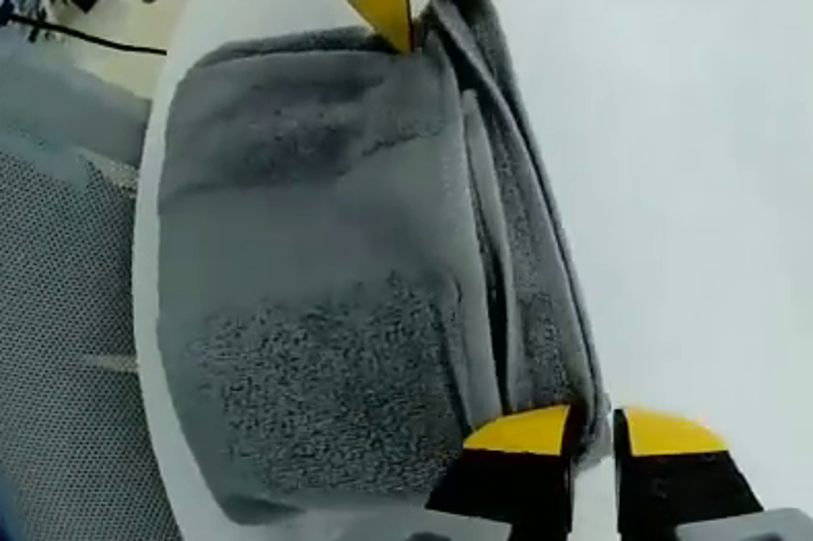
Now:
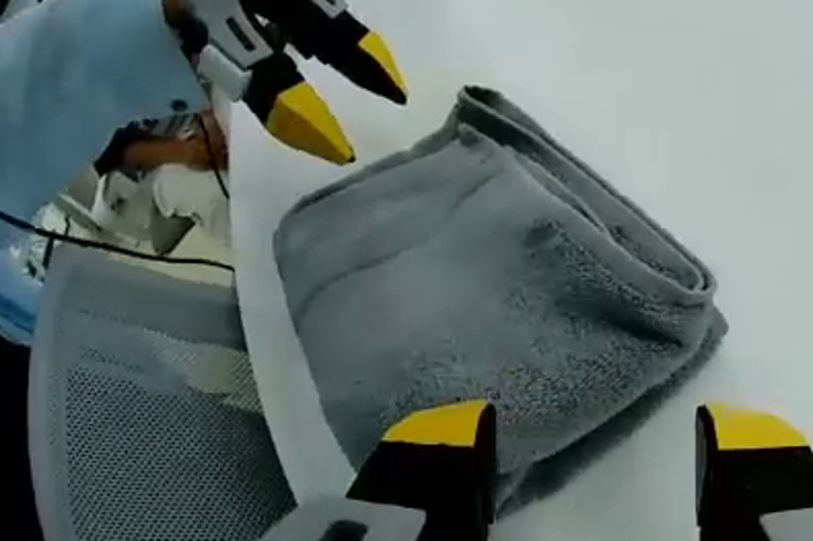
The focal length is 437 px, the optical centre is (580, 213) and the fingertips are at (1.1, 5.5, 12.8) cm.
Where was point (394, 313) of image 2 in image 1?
[248, 266]
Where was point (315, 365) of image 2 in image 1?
[161, 276]
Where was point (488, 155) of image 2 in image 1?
[442, 95]
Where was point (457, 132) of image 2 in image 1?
[424, 40]
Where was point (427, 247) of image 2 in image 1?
[317, 196]
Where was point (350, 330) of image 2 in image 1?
[200, 260]
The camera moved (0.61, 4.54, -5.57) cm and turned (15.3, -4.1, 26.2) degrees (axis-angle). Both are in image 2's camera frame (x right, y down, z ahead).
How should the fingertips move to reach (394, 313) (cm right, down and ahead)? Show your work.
In image 1: (248, 266)
Lens distortion: too large to triangulate
Depth by eye ≈ 16.5 cm
Right of the camera ≈ -7.7 cm
Down from the camera ≈ 4.1 cm
Offset = (right, down, depth) - fingertips = (-7.7, 4.1, 16.5) - (1.1, 5.5, 12.8) = (-8.8, -1.4, 3.7) cm
Between the fingers? no
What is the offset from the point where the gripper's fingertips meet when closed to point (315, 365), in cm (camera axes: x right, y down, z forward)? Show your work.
In image 1: (161, 276)
Lens distortion: too large to triangulate
Depth by eye ≈ 15.9 cm
Right of the camera ≈ -11.7 cm
Down from the camera ≈ 6.7 cm
Offset = (right, down, depth) - fingertips = (-11.7, 6.7, 15.9) - (1.1, 5.5, 12.8) = (-12.8, 1.2, 3.1) cm
Between the fingers? no
